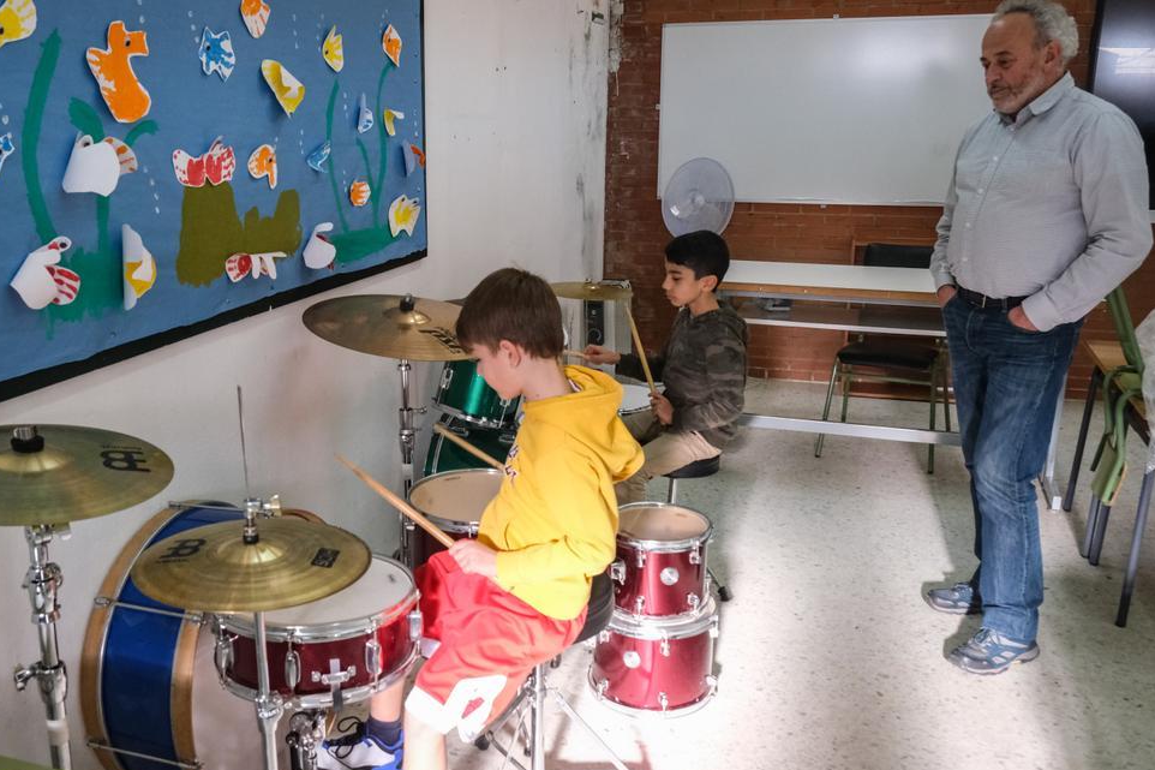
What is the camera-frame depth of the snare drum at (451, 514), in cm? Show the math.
Edges: (421, 478), (421, 565)
Actual span parallel to the image plane ≈ 20.5 cm
Span in the image = 565 − 478 = 87 px
Focal length ≈ 1040 px
Depth = focal length × actual span / span in the image = 1040 × 20.5 / 87 = 245.1 cm
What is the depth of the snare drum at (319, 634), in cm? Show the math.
Edges: (218, 674), (419, 596)
Actual span parallel to the image plane ≈ 36.8 cm
Span in the image = √((419 − 218)² + (674 − 596)²) = 216 px
Depth = focal length × actual span / span in the image = 1040 × 36.8 / 216 = 177.2 cm
